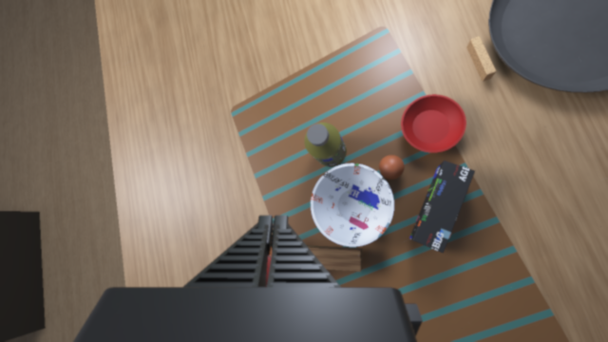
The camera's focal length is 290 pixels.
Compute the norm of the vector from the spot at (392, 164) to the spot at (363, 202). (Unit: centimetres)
8.4 centimetres

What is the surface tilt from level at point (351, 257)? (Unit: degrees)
0 deg

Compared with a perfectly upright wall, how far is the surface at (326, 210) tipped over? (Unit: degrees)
34 deg

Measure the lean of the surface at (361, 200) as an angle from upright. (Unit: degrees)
90 deg

